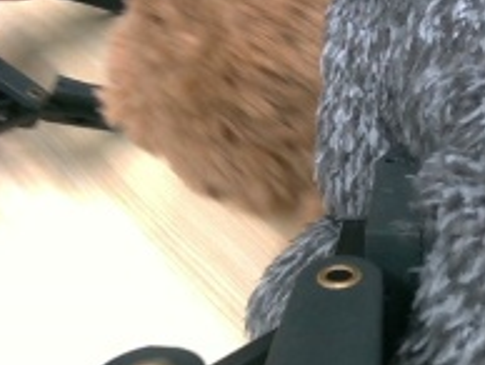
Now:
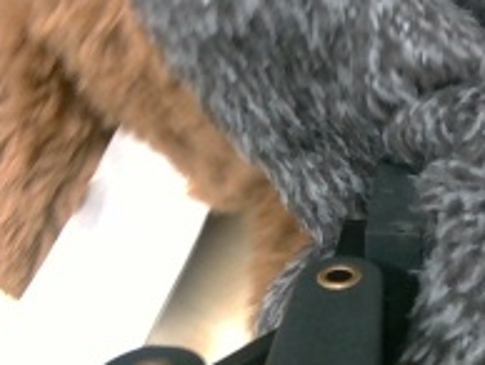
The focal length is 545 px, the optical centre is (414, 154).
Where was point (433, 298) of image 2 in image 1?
moved
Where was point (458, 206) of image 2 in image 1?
moved
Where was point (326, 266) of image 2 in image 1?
on the gripper
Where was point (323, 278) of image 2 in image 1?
on the gripper
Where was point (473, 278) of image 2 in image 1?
moved
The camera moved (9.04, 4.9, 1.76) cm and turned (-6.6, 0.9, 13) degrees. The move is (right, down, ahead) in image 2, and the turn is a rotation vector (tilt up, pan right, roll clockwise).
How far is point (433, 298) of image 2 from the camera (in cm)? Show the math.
Match in image 1: it moved, so can't triangulate
Estimated depth ≈ 7.2 cm
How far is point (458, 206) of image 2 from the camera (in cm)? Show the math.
Match in image 1: it moved, so can't triangulate
Estimated depth ≈ 8.0 cm
